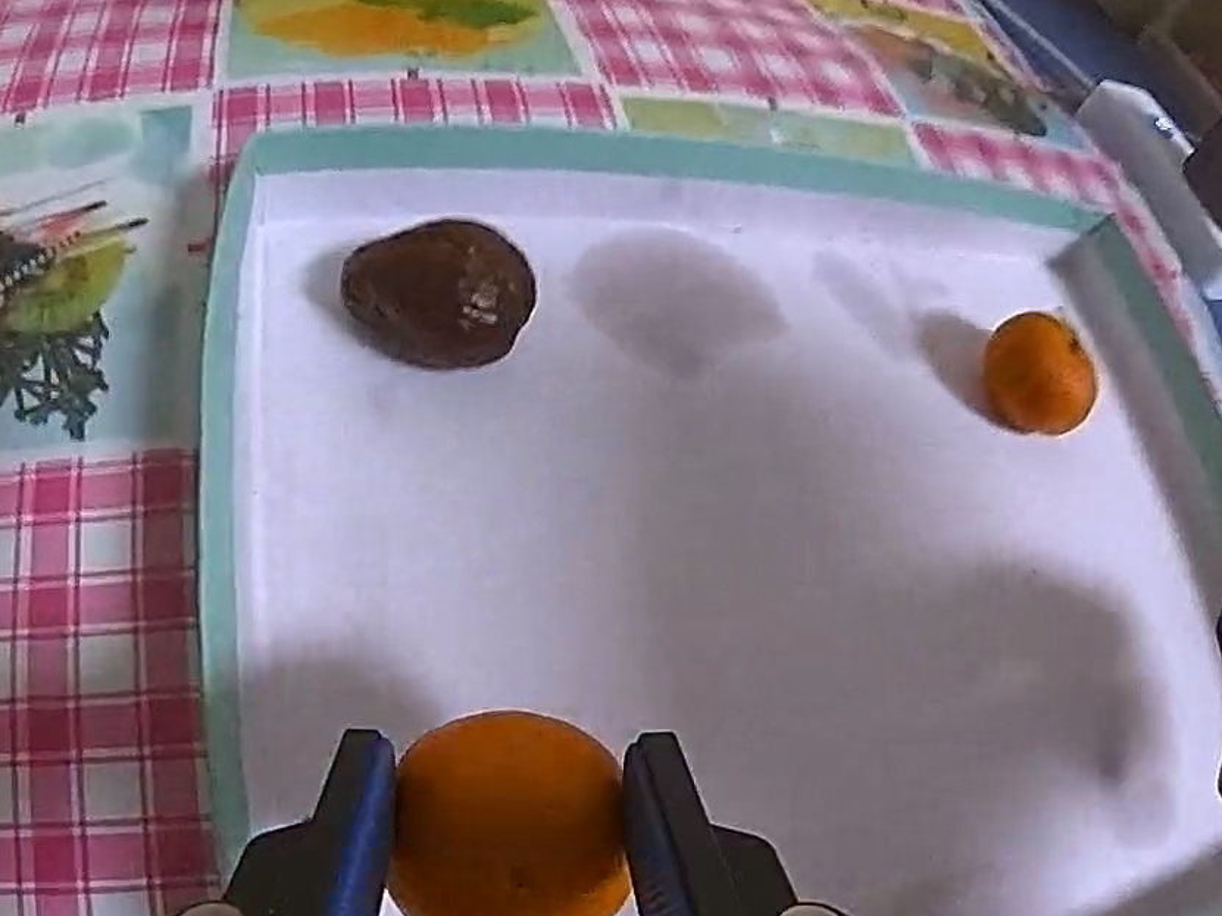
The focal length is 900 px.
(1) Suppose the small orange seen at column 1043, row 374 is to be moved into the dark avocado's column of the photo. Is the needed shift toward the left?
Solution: yes
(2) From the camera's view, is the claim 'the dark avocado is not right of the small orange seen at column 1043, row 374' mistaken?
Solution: no
